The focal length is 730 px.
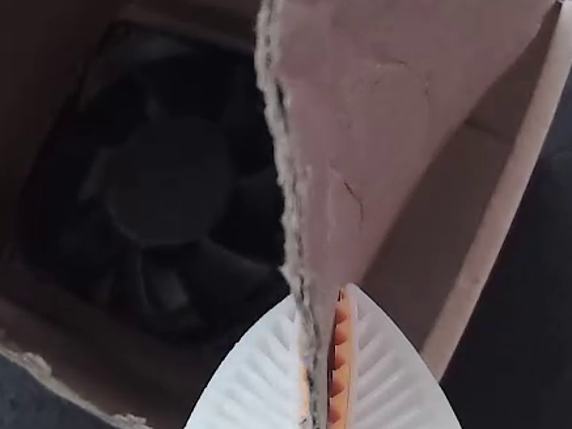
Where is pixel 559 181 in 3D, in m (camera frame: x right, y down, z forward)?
(0.089, -0.011, 0.223)

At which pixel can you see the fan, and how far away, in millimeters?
(170,204), 222 millimeters

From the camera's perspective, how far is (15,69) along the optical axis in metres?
0.22

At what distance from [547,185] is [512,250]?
2.5 centimetres

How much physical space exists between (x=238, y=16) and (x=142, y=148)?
0.06 metres

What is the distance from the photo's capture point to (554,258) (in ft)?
0.70

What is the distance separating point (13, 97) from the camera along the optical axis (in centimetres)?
22.8

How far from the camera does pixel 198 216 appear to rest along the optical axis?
220mm

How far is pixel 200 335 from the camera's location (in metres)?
0.22

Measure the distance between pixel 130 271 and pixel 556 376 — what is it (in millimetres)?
138

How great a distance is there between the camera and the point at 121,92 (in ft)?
0.79

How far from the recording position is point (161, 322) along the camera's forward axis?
22.1 cm

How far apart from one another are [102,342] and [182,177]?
0.06m

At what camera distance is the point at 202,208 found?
0.722 ft

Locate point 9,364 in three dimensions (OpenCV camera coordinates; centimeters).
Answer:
(-9.9, 5.4, 23.5)
